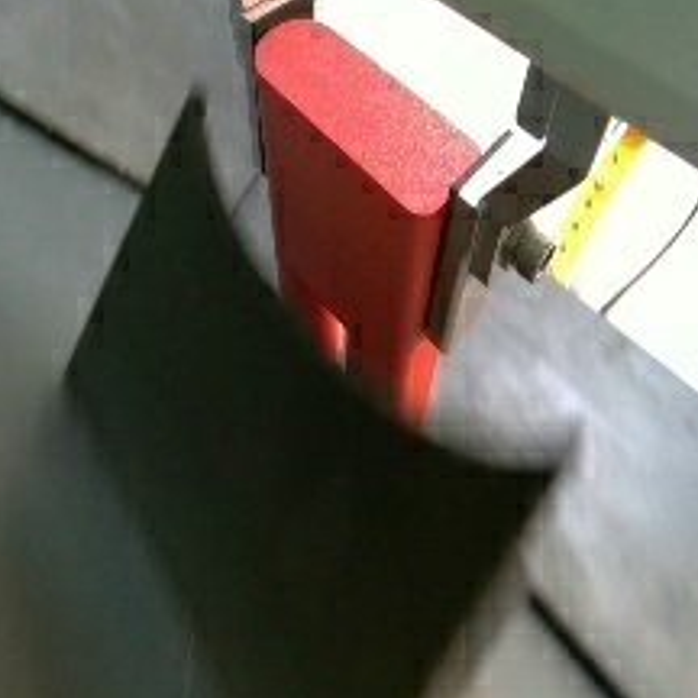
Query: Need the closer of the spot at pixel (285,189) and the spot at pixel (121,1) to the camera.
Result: the spot at pixel (285,189)
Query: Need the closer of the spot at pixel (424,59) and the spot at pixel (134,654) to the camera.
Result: the spot at pixel (134,654)
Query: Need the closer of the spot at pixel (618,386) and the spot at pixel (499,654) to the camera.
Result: the spot at pixel (499,654)
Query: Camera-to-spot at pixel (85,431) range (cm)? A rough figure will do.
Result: ~14 cm
